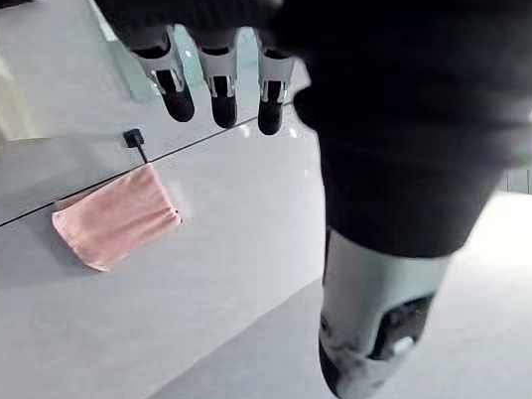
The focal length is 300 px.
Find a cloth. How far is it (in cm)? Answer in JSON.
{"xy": [139, 199], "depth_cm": 77.0}
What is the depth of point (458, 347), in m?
0.821
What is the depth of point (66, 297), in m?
0.760
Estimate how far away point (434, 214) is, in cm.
6.3
